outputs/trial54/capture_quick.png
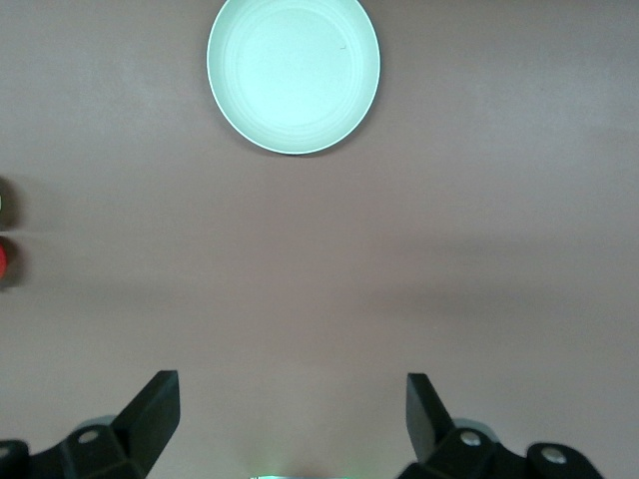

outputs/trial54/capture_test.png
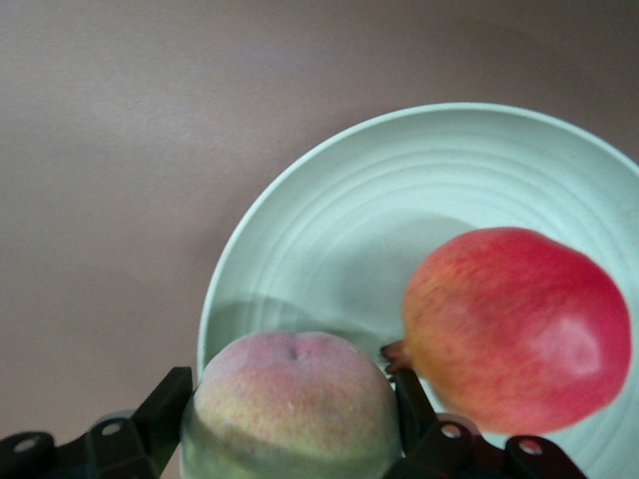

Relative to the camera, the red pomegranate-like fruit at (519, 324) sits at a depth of 0.126 m.
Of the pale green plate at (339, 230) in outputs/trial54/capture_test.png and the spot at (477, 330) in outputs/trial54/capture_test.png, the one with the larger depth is the pale green plate at (339, 230) in outputs/trial54/capture_test.png.
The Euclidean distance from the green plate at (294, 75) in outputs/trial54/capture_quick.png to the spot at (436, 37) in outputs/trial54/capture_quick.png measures 0.200 m.
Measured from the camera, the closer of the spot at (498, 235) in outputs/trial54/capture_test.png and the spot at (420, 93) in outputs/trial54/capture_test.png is the spot at (498, 235) in outputs/trial54/capture_test.png.
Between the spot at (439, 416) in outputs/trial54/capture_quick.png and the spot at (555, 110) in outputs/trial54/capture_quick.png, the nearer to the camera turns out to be the spot at (439, 416) in outputs/trial54/capture_quick.png.
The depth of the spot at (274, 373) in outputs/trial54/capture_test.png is 0.128 m.
